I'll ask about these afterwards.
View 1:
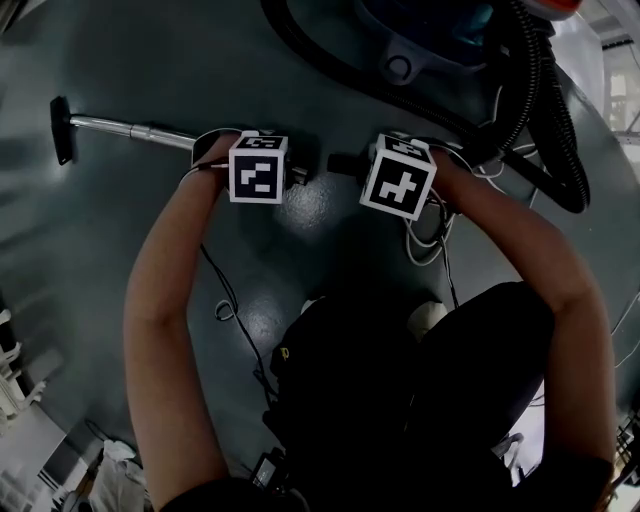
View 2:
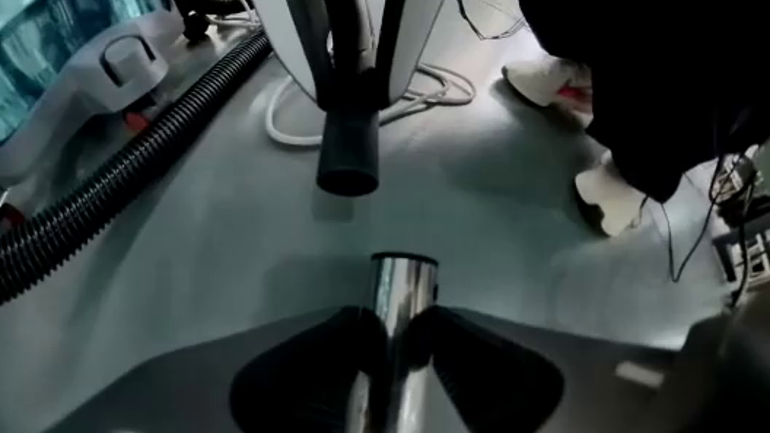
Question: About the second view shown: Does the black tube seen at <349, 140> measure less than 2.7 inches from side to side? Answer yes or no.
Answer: yes

